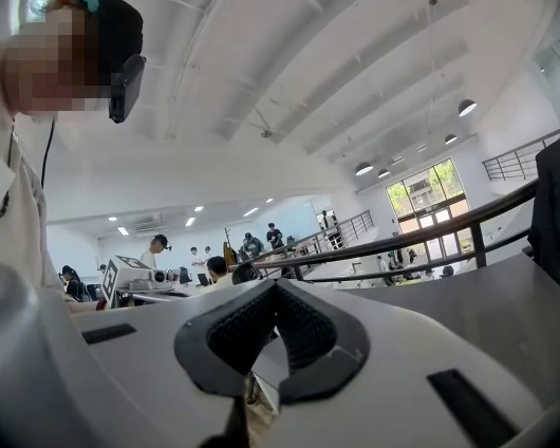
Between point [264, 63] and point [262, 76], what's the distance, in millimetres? 210 mm.
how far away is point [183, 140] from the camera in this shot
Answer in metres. 2.434 m.
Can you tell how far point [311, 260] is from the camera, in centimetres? 135.7 cm.
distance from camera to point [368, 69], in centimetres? 192.3 cm.
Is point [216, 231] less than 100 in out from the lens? No.
